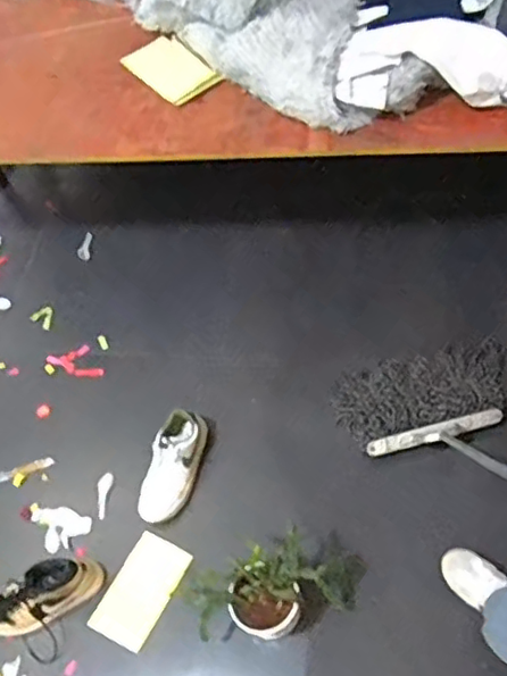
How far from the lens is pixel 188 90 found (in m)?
1.505

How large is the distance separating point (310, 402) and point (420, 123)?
0.649 meters

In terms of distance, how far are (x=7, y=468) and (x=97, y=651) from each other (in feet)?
1.602

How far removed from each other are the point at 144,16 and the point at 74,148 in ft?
1.172

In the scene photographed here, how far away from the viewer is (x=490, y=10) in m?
1.422

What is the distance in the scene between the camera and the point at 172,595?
1.376m

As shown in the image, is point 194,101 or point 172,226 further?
point 172,226

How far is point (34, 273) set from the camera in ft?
6.138

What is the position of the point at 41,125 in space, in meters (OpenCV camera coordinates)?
(-0.453, -0.457, 1.562)

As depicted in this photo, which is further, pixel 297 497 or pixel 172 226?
pixel 172 226

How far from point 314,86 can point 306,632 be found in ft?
3.619

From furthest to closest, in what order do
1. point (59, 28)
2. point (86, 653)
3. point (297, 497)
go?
point (59, 28)
point (297, 497)
point (86, 653)

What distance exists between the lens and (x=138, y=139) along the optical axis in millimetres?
1504

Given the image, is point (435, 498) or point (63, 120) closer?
point (435, 498)

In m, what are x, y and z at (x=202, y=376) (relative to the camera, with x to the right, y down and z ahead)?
(-0.117, 0.098, 1.606)

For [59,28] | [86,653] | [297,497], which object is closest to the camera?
[86,653]

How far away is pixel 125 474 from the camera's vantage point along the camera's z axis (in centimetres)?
155.6

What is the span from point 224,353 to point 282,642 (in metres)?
0.669

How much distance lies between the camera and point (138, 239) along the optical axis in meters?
1.821

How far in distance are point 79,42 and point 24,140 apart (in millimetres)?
262

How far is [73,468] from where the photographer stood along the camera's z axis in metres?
1.583

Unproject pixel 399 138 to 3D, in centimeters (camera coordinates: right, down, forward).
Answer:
(30.7, -41.2, 137.4)

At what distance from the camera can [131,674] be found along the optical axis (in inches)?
51.78
